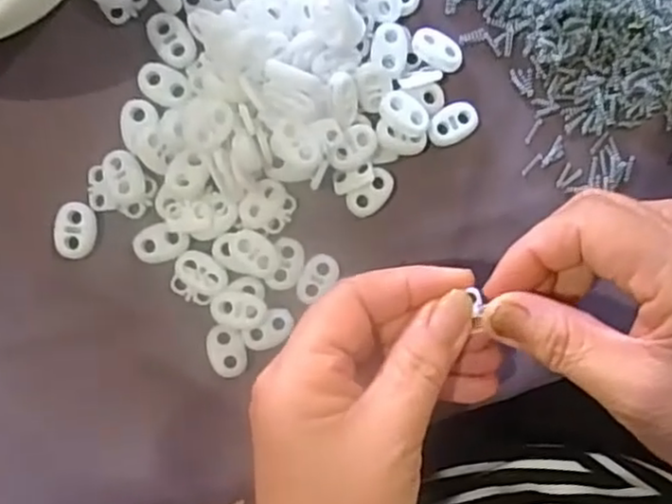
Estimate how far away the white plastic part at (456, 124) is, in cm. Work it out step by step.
Edge pixels: (429, 124), (478, 124)
True size ≈ 2.1 cm
Size in the image = 478 − 429 = 49 px
Focal length ≈ 690 px
Distance = focal length × true size / size in the image = 690 × 2.1 / 49 = 29.6 cm
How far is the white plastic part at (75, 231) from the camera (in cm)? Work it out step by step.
Edge pixels: (75, 201), (75, 260)
True size ≈ 2.3 cm
Size in the image = 260 − 201 = 59 px
Distance = focal length × true size / size in the image = 690 × 2.3 / 59 = 26.9 cm
